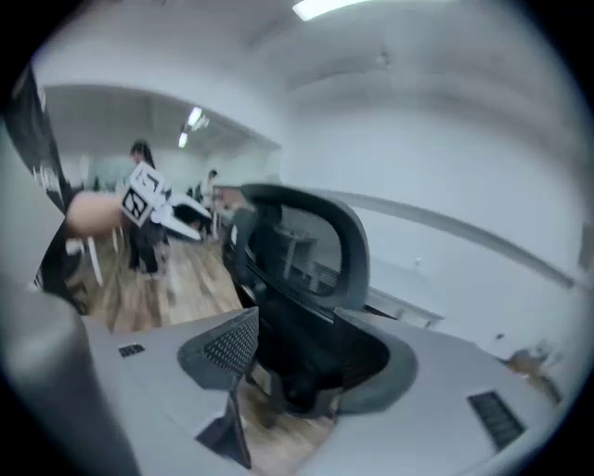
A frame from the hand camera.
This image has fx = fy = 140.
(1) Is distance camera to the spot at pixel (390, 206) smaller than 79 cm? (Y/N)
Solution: N.
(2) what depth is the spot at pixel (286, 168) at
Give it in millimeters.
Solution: 2252
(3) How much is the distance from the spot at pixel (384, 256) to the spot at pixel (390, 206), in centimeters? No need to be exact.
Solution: 60
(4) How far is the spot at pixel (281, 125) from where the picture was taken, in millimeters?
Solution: 1930
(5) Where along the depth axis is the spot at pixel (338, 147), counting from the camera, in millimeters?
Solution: 1697
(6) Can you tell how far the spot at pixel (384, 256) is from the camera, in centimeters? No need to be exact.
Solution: 155
